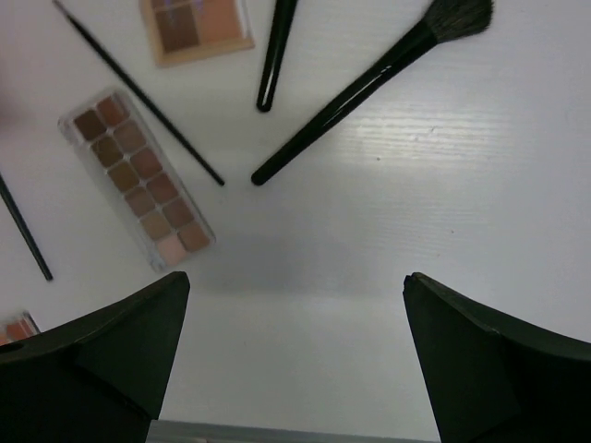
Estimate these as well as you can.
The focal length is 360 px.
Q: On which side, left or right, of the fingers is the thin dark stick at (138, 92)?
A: Looks like left.
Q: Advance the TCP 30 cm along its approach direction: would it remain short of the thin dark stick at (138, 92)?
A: nope
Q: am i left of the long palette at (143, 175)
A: nope
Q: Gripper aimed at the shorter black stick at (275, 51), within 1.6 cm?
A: nope
